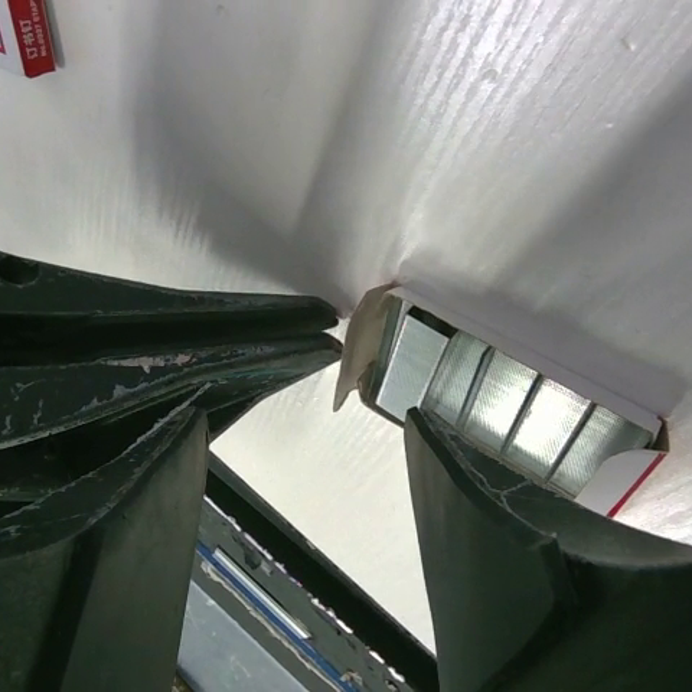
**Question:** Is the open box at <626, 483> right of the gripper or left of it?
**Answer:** right

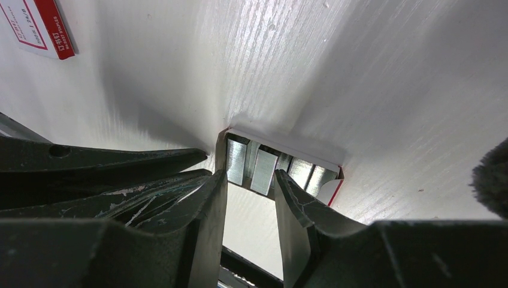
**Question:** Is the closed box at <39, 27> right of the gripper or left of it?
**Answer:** left

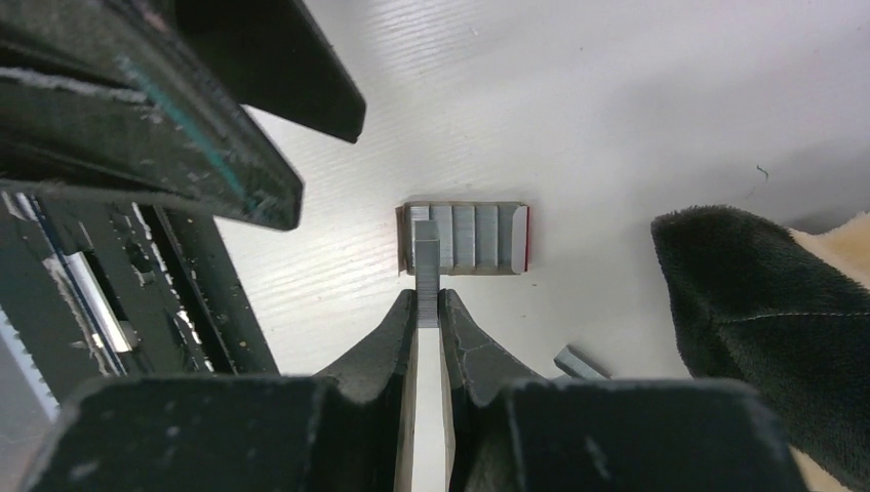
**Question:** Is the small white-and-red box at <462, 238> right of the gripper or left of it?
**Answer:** right

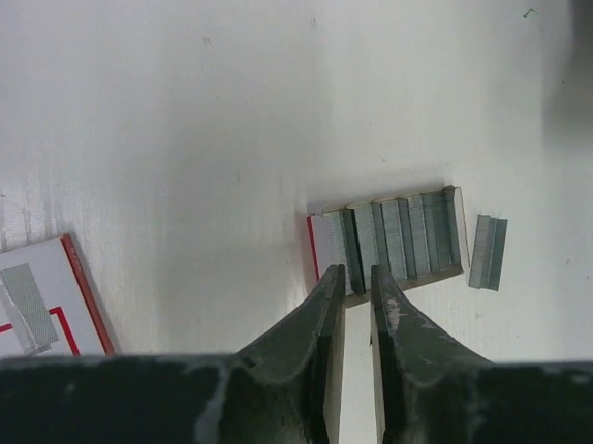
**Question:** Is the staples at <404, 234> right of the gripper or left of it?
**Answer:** right

